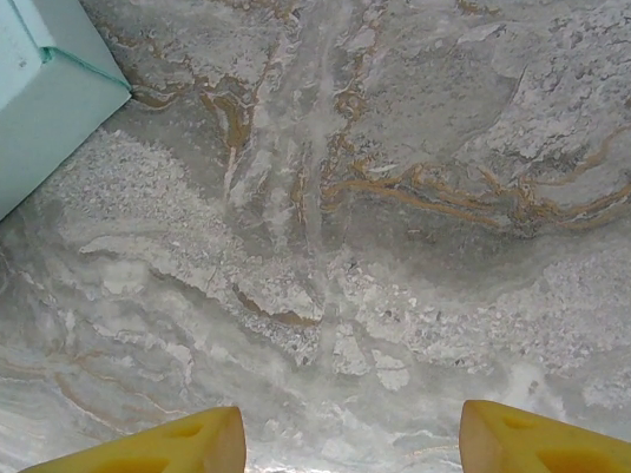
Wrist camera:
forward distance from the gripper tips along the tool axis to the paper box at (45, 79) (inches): 4.4
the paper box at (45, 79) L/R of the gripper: left
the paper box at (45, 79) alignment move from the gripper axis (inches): left by 4.4, up by 2.3
